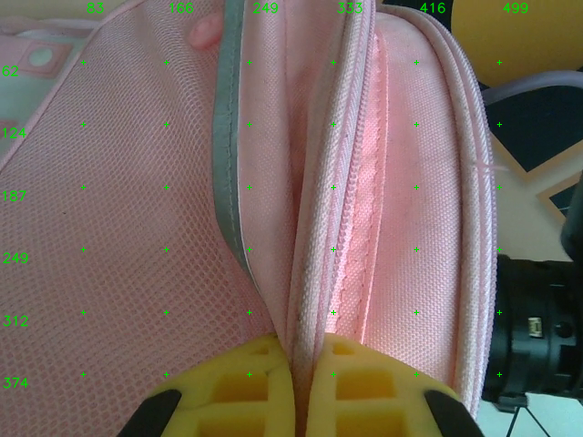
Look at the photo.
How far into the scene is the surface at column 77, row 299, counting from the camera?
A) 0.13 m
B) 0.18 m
A
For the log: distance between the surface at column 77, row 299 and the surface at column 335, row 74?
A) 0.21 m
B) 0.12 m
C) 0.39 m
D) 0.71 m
B
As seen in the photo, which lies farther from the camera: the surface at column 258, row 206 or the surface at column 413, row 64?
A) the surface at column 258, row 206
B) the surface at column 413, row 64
B
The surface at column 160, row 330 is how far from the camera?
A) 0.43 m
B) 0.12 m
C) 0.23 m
B
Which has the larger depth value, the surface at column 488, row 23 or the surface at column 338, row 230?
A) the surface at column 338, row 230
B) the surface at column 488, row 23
B
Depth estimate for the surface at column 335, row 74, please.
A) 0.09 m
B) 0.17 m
A
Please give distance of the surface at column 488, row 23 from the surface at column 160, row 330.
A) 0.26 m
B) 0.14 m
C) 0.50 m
C
